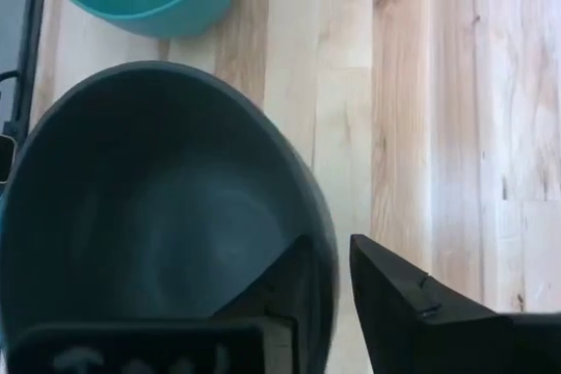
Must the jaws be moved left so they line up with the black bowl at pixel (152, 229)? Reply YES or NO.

YES

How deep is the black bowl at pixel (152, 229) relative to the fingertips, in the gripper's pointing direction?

~0.049 m

